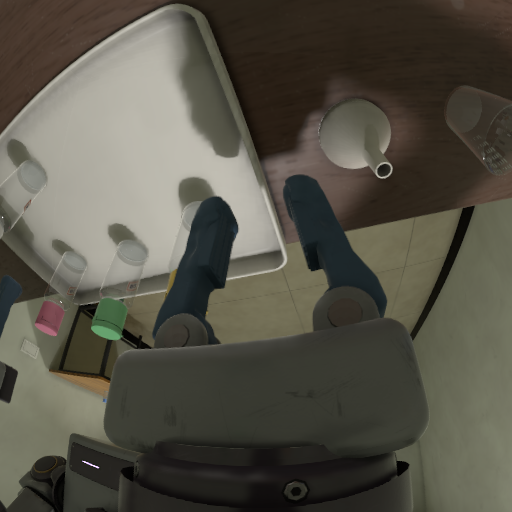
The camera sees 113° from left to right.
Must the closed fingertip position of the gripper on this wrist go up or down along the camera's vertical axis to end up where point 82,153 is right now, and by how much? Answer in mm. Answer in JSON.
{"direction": "up", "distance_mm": 49}

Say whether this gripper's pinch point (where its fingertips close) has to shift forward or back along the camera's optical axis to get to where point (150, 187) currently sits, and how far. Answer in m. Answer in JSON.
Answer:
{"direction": "forward", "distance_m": 0.053}

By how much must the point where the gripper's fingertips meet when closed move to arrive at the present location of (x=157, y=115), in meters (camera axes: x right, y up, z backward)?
(-0.061, 0.062, -0.013)

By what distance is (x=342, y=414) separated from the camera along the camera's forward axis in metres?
0.036

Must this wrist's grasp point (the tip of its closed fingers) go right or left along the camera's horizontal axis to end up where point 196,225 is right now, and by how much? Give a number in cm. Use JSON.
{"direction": "left", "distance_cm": 2.8}

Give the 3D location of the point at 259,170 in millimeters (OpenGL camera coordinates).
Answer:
(2, 51, -149)

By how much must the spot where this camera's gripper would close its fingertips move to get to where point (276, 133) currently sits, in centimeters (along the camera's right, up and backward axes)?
(1.1, 5.3, -2.9)

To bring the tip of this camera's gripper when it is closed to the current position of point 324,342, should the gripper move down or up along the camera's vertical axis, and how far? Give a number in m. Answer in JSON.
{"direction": "down", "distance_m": 0.040}

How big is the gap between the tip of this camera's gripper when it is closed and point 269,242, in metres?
0.098

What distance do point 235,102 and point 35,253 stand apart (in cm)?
27.1

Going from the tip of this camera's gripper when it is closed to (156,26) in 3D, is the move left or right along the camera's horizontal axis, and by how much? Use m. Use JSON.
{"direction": "left", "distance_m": 0.054}

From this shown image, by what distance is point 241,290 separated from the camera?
1689mm

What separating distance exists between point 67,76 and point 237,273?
198 millimetres

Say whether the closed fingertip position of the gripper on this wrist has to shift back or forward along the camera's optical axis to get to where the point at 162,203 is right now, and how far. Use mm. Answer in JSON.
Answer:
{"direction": "forward", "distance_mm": 64}

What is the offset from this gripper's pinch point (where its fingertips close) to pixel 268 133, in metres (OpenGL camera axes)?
(0.006, 0.053, -0.029)

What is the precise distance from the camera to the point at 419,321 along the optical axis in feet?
6.991

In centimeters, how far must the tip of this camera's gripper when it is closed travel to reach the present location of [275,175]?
6.2

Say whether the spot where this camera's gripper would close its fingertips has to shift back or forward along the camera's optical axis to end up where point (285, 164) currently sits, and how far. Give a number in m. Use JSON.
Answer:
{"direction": "forward", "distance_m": 0.045}

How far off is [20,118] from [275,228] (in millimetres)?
200

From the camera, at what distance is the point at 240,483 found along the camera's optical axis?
27 millimetres
